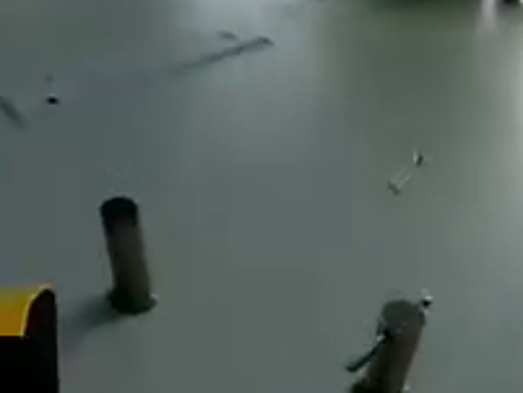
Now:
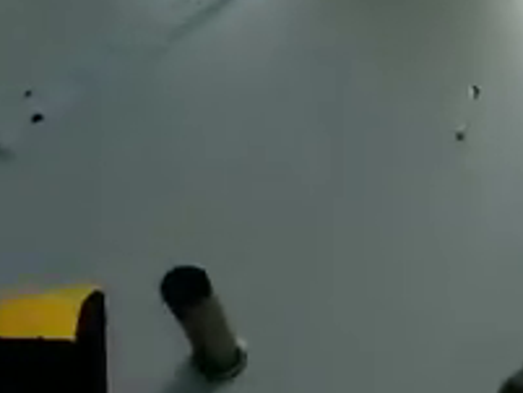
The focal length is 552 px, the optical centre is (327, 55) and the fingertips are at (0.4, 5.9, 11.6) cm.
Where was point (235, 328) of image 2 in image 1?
[155, 283]
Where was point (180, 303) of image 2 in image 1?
[110, 218]
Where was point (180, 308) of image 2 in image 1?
[110, 223]
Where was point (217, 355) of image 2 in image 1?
[133, 296]
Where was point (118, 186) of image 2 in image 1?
[101, 164]
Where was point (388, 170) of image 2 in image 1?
[326, 202]
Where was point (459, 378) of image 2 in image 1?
[325, 365]
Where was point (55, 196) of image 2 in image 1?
[48, 159]
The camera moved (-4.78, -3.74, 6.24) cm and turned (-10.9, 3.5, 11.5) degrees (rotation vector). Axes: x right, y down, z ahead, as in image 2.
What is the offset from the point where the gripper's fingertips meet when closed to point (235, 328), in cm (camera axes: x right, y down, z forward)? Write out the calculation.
Match in image 1: (155, 283)
Lens distortion: large, but it has little effect on this depth
Without the rotation = (155, 283) rotated by (10.9, -3.5, -11.5) degrees = (166, 202)
Shift in y = 202 − 328 = -126 px
Pixels from centre = 202 − 55 = 147 px
Depth = (focal length × move down − pixels from centre × move ahead) / shift = (552 × (-3.74) − 147 × 6.24) / (-126) = (-2064.48 − 917.28) / (-126) = -2981.76 / (-126) = 23.7 cm
Right of the camera ≈ -4.4 cm
Down from the camera ≈ 13.0 cm
Offset = (right, down, depth) − fingertips = (-4.4, 13.0, 23.7) − (0.4, 5.9, 11.6) = (-4.8, 7.1, 12.1) cm
Is that point where the fingertips would close? no
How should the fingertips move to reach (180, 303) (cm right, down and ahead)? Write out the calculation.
Match in image 1: (110, 218)
Lens distortion: large, but it has little effect on this depth
Without the rotation = (110, 218) rotated by (10.9, -3.5, -11.5) degrees = (107, 154)
Shift in y = 154 − 303 = -149 px
Pixels from centre = 154 − 55 = 99 px
Depth = (focal length × move down − pixels from centre × move ahead) / shift = (552 × (-3.74) − 99 × 6.24) / (-149) = (-2064.48 − 617.76) / (-149) = -2682.24 / (-149) = 18.0 cm
Right of the camera ≈ -5.3 cm
Down from the camera ≈ 8.9 cm
Offset = (right, down, depth) − fingertips = (-5.3, 8.9, 18.0) − (0.4, 5.9, 11.6) = (-5.7, 3.0, 6.4) cm
Is that point where the fingertips would close? no
